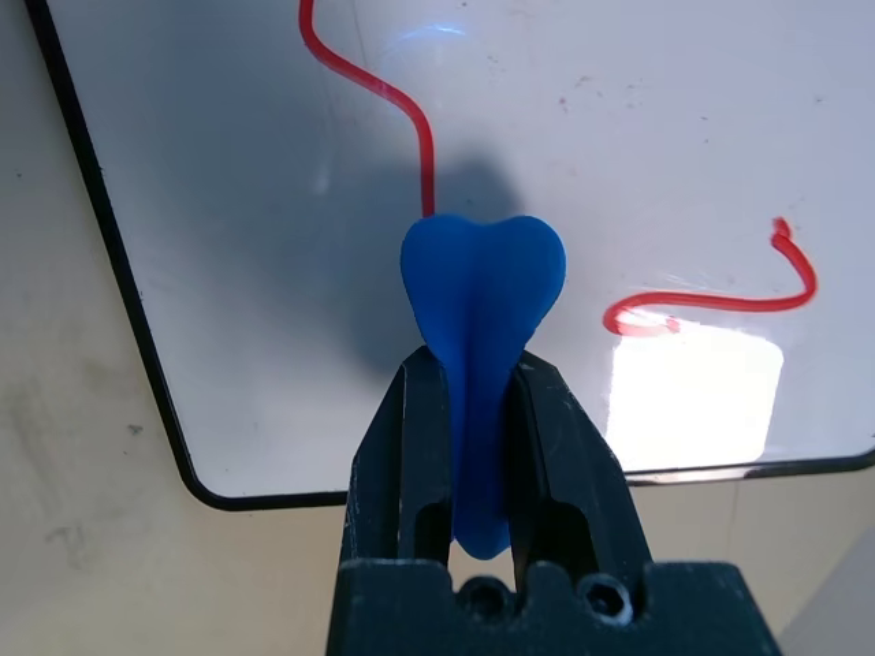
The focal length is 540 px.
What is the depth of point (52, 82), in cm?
12.4
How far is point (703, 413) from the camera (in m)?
0.160
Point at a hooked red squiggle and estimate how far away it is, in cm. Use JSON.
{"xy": [725, 299], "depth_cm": 14.6}
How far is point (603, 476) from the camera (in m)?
0.084
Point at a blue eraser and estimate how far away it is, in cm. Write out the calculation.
Position in the image: (481, 274)
Opposite edges: (483, 223), (483, 558)
Apparent span = 558 - 223 = 335 px
Actual span ≈ 7.0 cm
Depth = focal length × actual span / apparent span = 540 × 7.0 / 335 = 11.3 cm
